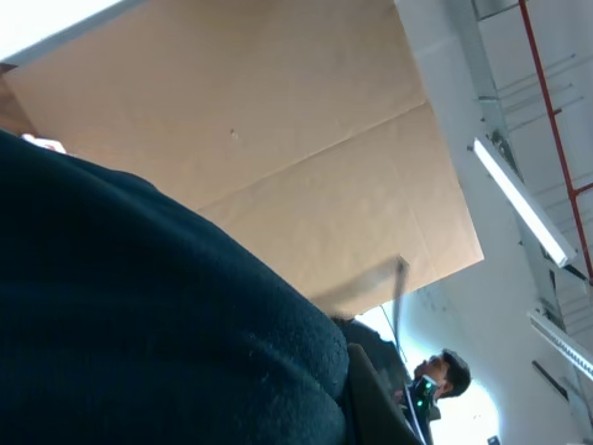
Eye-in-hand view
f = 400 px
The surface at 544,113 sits 298 centimetres from the camera.
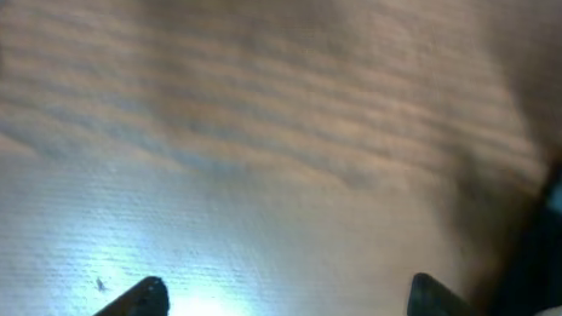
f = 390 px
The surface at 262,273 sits 23 centimetres from the camera.
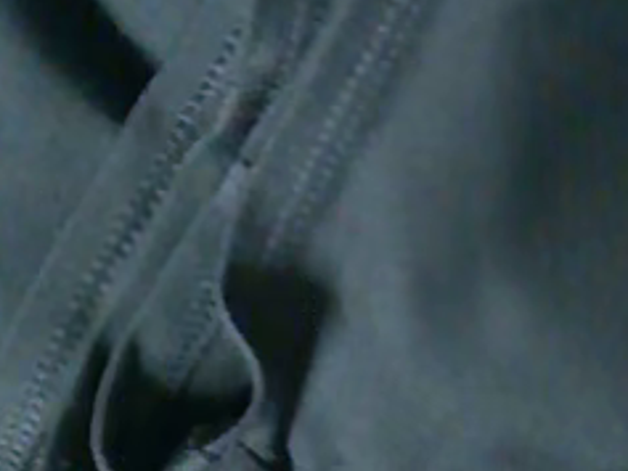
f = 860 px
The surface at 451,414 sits 15 centimetres from the camera.
